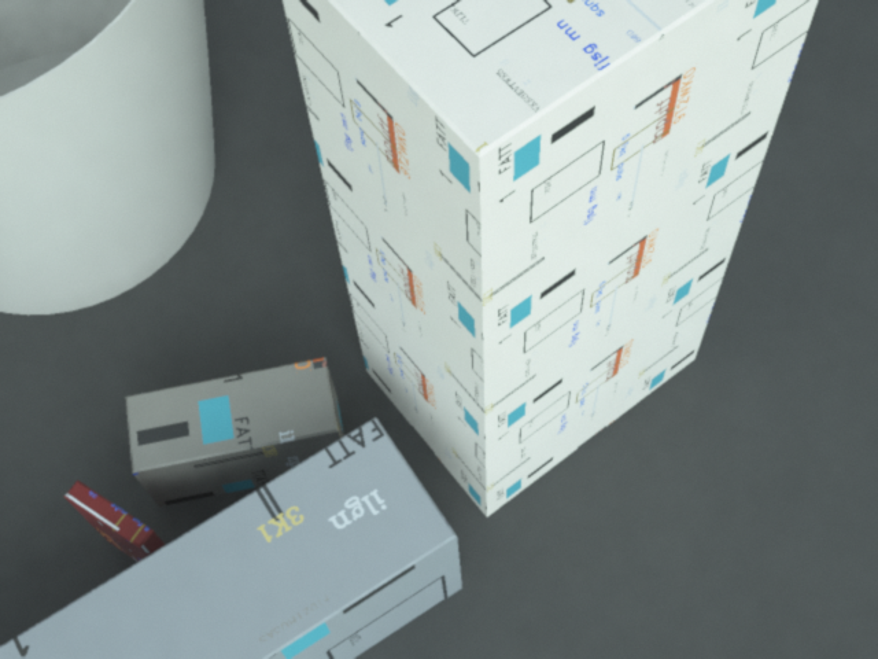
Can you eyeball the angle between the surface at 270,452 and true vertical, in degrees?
1
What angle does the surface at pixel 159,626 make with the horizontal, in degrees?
0
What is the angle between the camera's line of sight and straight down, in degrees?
27
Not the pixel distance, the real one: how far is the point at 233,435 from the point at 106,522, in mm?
54
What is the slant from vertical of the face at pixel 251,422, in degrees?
90
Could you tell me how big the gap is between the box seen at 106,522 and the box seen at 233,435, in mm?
14
